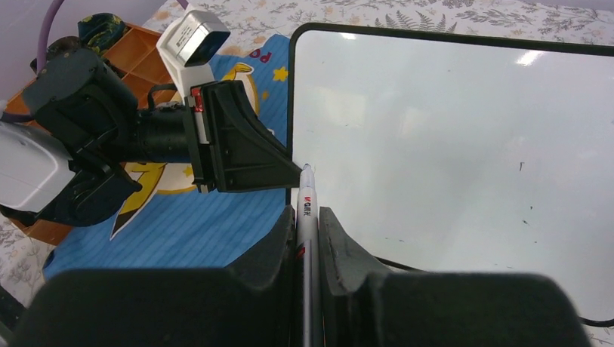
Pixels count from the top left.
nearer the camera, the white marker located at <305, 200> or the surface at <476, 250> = the white marker located at <305, 200>
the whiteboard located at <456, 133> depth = 24.2 cm
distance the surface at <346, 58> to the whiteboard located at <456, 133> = 10.1 cm
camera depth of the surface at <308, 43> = 25.7 cm
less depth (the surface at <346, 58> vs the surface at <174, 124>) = the surface at <346, 58>
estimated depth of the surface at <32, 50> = 55.1 cm
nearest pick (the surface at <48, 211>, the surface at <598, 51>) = the surface at <598, 51>
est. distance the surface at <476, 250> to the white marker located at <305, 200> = 20.0 cm
